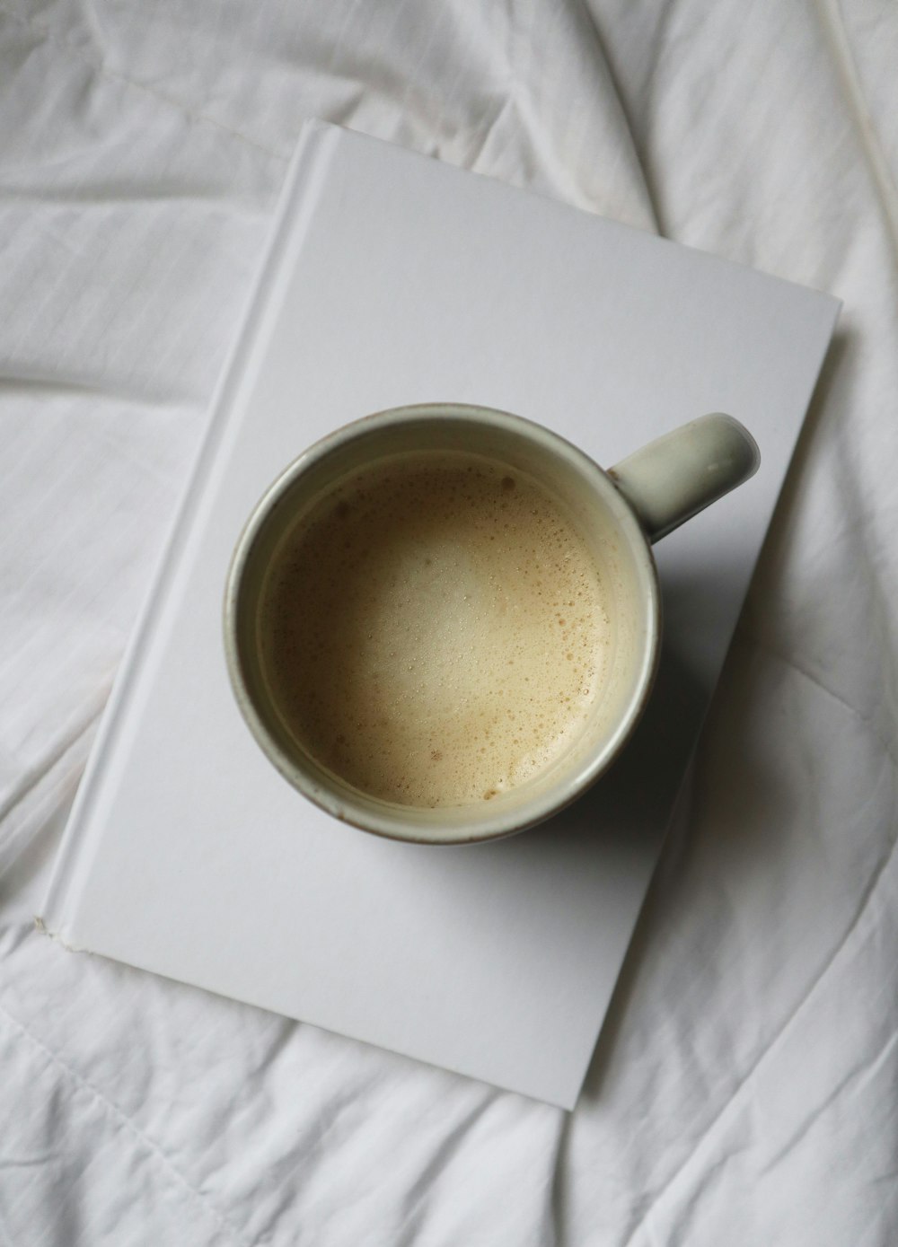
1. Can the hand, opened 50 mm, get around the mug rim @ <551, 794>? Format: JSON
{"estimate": false}
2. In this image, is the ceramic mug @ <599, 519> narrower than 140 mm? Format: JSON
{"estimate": true}
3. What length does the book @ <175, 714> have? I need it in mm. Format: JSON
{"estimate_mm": 206}
